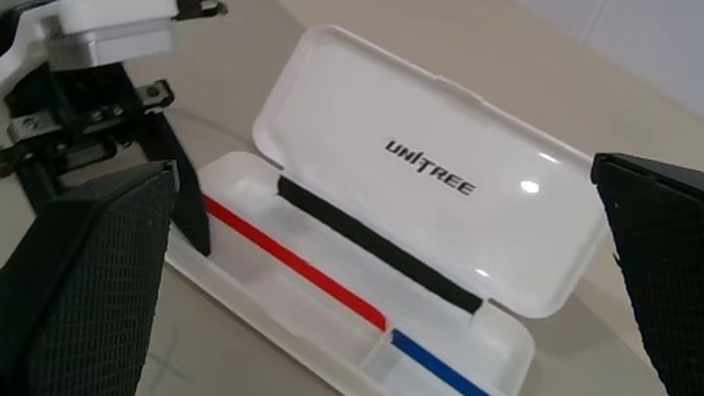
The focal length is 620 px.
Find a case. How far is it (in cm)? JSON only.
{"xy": [448, 198], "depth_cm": 31.1}
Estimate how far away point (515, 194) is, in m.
0.298
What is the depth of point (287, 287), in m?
0.302
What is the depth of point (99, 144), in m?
0.298
